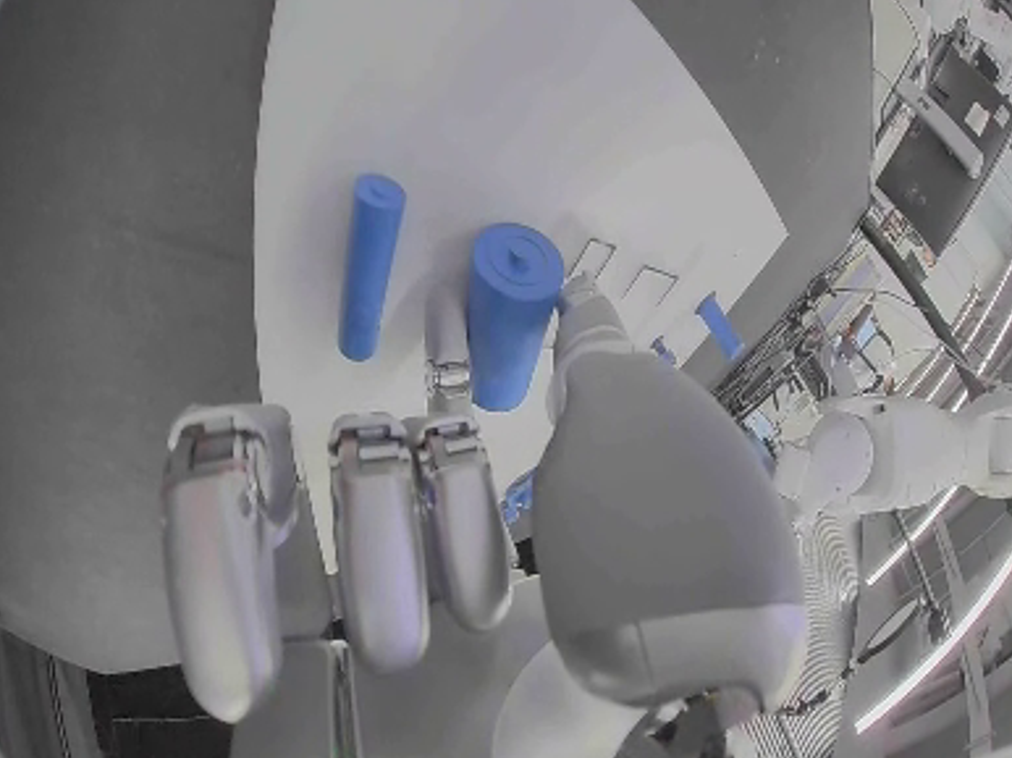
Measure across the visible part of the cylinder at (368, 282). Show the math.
Actual size ≈ 5.2 cm
Endpoints: (359, 361), (382, 176)
Size in pixels = √((382 − 359)² + (361 − 176)²) = 186 px
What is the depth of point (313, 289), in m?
0.102
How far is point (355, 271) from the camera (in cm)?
9.4
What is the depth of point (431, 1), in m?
0.065
